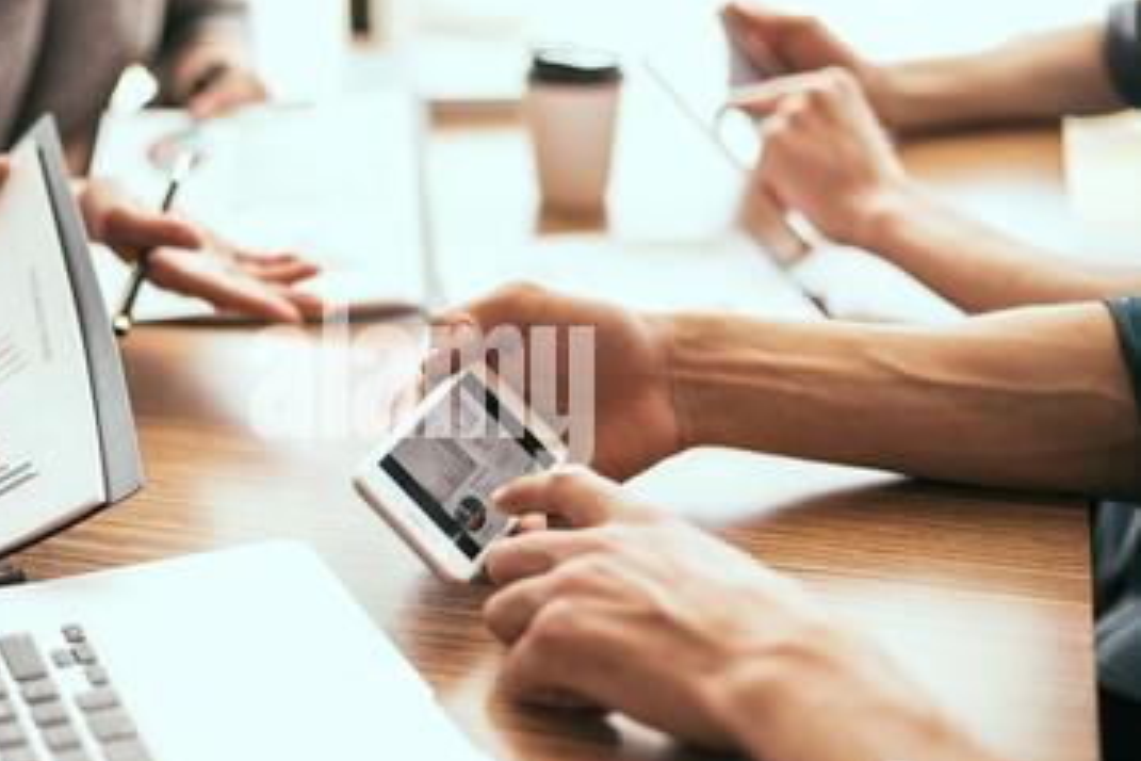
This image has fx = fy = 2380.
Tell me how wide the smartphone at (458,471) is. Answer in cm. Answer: about 6.9 cm
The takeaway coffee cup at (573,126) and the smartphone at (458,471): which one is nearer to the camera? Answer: the smartphone
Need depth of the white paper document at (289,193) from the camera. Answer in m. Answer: about 1.513 m
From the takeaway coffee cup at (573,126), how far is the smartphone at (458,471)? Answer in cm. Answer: about 46.1 cm
